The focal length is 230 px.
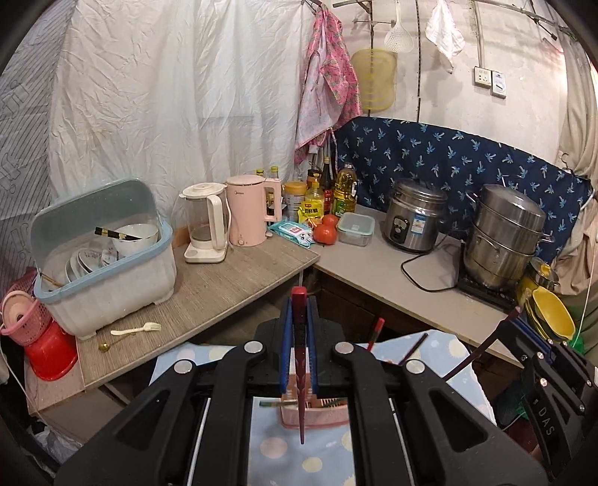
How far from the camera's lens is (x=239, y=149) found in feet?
2.818

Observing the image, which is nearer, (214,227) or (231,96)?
(214,227)

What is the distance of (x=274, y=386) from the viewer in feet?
0.204

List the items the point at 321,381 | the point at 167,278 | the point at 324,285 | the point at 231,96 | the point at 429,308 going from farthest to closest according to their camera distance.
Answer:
the point at 324,285 → the point at 231,96 → the point at 429,308 → the point at 167,278 → the point at 321,381

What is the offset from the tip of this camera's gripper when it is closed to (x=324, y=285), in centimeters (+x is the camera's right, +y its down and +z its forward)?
(10.7, 14.5, 82.9)

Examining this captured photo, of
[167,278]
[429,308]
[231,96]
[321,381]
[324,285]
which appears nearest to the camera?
[321,381]

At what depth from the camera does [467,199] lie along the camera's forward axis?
0.860 metres

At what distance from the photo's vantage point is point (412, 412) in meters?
0.045

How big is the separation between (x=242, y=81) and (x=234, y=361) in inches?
38.00

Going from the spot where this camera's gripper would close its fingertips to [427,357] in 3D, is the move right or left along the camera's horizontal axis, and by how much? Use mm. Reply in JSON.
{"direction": "right", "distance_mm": 311}

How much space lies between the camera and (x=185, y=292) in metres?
0.573

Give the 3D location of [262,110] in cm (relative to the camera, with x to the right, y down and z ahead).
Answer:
(-15.8, -55.7, 85.0)

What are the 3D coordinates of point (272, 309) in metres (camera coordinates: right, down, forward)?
(-0.122, 0.301, 0.998)

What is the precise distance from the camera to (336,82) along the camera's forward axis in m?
0.915

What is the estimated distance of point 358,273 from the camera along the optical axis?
743mm

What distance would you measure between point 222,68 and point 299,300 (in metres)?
0.905

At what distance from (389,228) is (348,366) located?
2.940ft

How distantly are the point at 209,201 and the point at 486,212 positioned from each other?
2.842 ft

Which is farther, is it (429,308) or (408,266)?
(408,266)

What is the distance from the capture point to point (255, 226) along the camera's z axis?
78.9 cm

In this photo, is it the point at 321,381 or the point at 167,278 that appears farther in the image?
the point at 167,278

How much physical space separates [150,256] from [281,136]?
2.569 ft

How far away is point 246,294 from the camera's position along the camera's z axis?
59.0cm

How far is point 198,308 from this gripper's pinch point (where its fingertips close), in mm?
491

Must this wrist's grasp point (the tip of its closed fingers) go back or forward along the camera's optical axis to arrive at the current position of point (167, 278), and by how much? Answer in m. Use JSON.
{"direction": "forward", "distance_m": 0.368}

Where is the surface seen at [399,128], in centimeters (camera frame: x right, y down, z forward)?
(48.6, -55.6, 94.6)

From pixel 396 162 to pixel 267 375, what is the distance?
1184 mm
